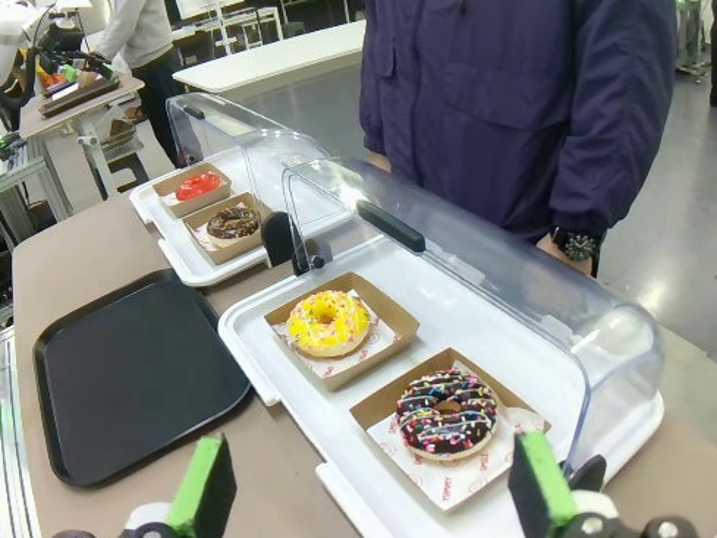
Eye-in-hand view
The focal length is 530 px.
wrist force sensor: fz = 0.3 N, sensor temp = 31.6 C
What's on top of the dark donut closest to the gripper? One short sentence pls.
It has colorful sprinkles and thin light icing lines over dark icing.
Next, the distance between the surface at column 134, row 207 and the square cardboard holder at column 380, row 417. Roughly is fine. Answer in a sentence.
The distance is about 74 centimetres.
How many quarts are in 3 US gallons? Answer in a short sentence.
There are 12 quarts in 3 US gallons.
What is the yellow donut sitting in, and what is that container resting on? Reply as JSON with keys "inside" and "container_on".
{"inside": "cardboard box", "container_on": "white tray"}
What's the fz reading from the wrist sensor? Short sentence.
The wrist sensor reads an fz of 0.3 N.
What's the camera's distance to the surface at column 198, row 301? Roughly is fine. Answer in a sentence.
It's roughly 71 centimetres from the lens.
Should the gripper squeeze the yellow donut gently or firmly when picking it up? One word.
Gently
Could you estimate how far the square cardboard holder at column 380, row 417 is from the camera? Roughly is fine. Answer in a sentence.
It's about 50 centimetres away.
